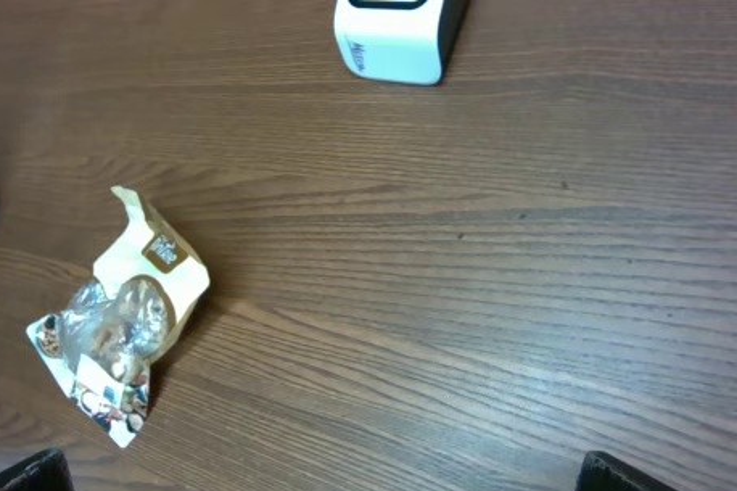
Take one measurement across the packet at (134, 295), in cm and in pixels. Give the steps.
Physical size ≈ 17.6 cm
Edge pixels: (72, 398), (173, 231)
Size in pixels = √((173 - 72)² + (398 - 231)²) = 195 px
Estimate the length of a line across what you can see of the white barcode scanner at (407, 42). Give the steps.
Physical size ≈ 9.2 cm
Edge pixels: (338, 42), (452, 42)
Size in pixels = 452 - 338 = 114 px
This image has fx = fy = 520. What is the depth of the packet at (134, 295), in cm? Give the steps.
Distance from the camera = focal length · physical size / size in pixels = 520 · 17.6 / 195 = 46.9 cm
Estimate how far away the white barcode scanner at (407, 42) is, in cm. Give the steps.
Distance from the camera = focal length · physical size / size in pixels = 520 · 9.2 / 114 = 42.0 cm
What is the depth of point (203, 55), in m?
0.56
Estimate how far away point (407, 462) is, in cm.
36.8
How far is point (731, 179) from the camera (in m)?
0.33
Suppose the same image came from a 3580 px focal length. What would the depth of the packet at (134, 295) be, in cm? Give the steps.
Distance from the camera = focal length · physical size / size in pixels = 3580 · 17.6 / 195 = 323.1 cm
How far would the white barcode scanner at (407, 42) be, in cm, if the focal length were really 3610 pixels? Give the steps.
Distance from the camera = focal length · physical size / size in pixels = 3610 · 9.2 / 114 = 291.3 cm
